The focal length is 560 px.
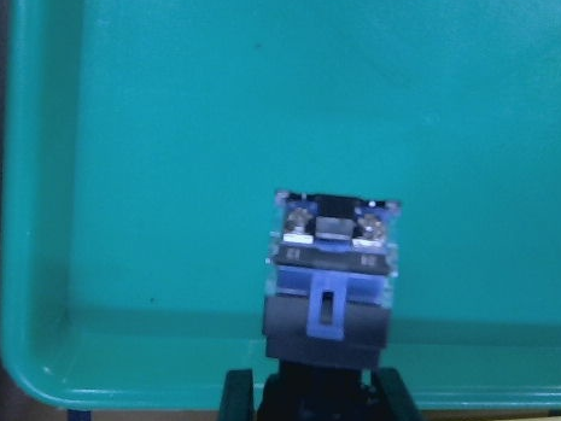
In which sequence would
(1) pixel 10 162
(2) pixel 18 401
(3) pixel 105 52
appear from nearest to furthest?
(1) pixel 10 162 < (3) pixel 105 52 < (2) pixel 18 401

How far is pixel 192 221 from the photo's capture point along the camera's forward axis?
240 mm

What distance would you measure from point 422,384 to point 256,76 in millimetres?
153

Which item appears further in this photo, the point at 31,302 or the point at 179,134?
the point at 179,134

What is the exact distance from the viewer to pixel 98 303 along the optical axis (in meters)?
0.238

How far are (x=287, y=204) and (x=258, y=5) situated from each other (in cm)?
11.6

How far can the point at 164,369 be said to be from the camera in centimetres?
23.3

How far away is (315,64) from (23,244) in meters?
0.136

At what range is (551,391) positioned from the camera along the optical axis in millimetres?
263

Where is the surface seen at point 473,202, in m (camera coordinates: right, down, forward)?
(0.090, -0.004, 0.264)

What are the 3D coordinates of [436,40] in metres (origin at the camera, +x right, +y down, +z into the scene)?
(0.068, -0.075, 0.246)

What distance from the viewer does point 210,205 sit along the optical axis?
0.787ft

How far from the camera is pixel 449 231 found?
264 millimetres

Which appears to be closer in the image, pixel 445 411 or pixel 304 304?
pixel 304 304

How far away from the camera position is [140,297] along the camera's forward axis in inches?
9.49

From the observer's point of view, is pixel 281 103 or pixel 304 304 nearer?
pixel 304 304

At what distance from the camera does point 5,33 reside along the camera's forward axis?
213 mm

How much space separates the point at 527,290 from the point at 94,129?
21.6 cm

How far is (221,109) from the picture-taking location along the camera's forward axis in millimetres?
233

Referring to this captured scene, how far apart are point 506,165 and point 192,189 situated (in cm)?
14.6

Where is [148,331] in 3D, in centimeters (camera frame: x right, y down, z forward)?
(-5.7, 5.3, 24.4)

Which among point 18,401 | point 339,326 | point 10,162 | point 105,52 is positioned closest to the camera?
point 339,326

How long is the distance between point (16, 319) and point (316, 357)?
0.130 metres
